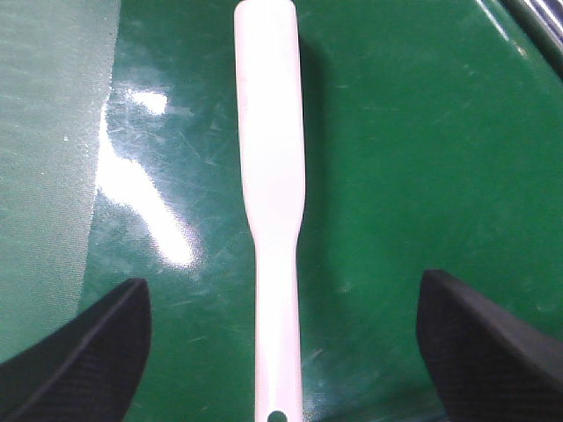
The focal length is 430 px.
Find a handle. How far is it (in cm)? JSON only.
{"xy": [266, 46], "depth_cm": 26.7}
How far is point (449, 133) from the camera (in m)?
0.319
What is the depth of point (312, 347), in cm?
30.5
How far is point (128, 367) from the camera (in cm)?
10.5
